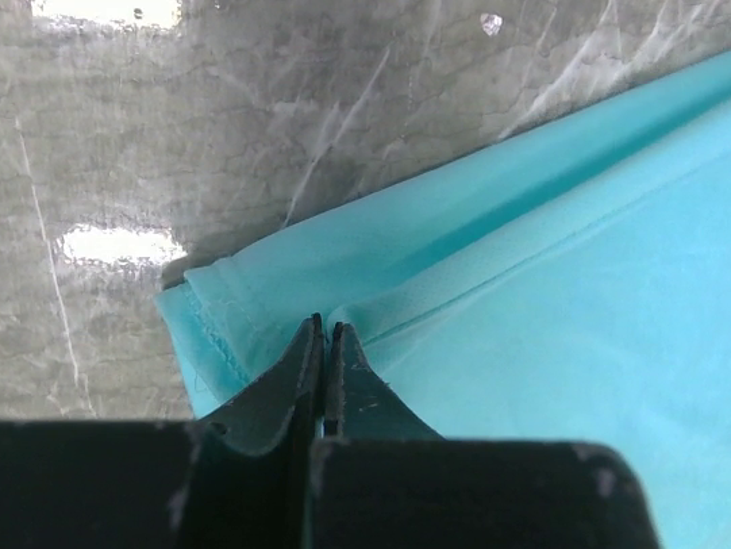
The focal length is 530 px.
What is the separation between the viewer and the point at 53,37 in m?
0.14

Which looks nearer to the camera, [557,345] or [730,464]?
[557,345]

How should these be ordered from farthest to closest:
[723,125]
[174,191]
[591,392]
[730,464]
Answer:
[730,464]
[591,392]
[723,125]
[174,191]

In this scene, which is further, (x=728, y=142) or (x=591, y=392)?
(x=591, y=392)

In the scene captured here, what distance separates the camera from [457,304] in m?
0.20

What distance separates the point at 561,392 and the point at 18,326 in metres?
0.21

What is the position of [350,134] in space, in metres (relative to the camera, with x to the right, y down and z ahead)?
(-0.005, -0.044, 0.168)

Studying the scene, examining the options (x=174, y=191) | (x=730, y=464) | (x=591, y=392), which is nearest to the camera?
(x=174, y=191)

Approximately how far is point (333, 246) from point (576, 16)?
0.11 meters

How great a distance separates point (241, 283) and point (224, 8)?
0.08 m

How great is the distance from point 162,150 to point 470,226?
102mm

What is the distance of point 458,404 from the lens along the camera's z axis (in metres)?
0.22

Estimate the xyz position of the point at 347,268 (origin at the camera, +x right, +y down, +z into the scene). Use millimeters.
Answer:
(-6, -2, 175)

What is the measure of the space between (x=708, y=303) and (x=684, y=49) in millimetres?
108

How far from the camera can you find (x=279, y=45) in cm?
15.3

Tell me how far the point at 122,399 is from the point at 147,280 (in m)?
0.05

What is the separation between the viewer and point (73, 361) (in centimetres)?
17.8

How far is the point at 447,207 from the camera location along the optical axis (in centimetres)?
17.9

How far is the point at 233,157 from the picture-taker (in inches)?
6.41

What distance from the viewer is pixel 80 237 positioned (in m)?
0.16

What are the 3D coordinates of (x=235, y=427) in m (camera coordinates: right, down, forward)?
(-0.019, 0.022, 0.076)

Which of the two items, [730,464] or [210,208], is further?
[730,464]

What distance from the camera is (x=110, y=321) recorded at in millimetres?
175
